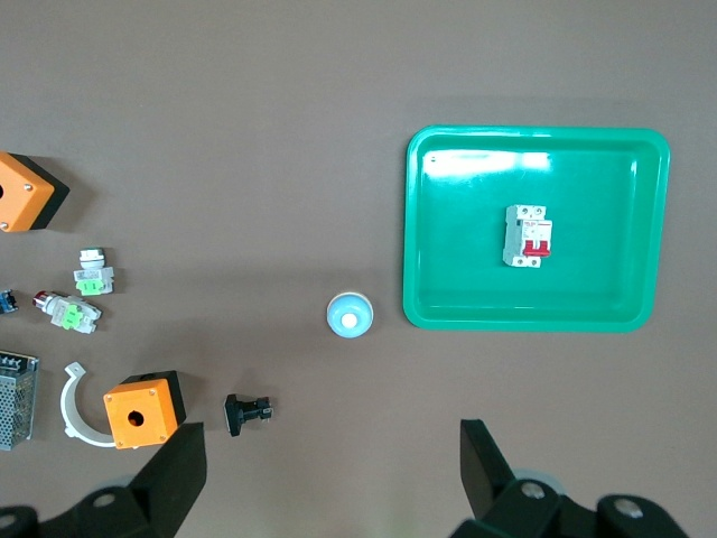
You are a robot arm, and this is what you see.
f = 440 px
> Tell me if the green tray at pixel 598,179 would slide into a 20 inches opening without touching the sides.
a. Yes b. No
a
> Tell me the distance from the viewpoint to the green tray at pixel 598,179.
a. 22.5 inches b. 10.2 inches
a
